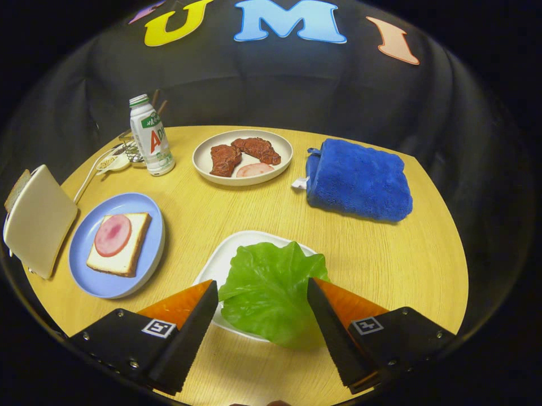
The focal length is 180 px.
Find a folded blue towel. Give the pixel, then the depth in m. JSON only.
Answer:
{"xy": [357, 180], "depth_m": 0.250}

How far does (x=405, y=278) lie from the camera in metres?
0.19

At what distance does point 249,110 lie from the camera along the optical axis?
0.55 metres

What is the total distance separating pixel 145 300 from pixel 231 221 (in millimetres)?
179

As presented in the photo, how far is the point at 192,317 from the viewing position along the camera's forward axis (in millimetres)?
78

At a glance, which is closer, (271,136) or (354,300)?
(354,300)

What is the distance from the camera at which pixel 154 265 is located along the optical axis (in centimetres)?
17.7

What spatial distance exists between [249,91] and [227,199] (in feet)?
1.48

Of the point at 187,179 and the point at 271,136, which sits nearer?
the point at 187,179

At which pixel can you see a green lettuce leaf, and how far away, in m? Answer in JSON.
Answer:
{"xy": [264, 287], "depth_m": 0.143}

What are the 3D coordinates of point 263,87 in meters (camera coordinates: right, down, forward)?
(-0.016, -0.421, 0.474)

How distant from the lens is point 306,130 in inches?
23.00

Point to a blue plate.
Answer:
(89, 270)

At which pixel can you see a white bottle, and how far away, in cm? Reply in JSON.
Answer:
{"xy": [151, 135], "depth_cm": 26.5}

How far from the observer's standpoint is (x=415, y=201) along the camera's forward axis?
0.31 meters

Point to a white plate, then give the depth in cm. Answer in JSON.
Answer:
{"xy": [242, 157], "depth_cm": 38.0}

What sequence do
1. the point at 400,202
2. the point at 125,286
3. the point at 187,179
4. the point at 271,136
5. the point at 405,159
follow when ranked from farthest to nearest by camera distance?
the point at 405,159
the point at 271,136
the point at 187,179
the point at 400,202
the point at 125,286

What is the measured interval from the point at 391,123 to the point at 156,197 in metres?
0.74

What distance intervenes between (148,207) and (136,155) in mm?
213

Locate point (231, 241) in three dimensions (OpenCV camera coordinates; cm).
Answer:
(-5.0, 5.6, 22.9)

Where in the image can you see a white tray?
(225, 260)

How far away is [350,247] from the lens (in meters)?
0.23

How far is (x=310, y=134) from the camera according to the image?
498 millimetres
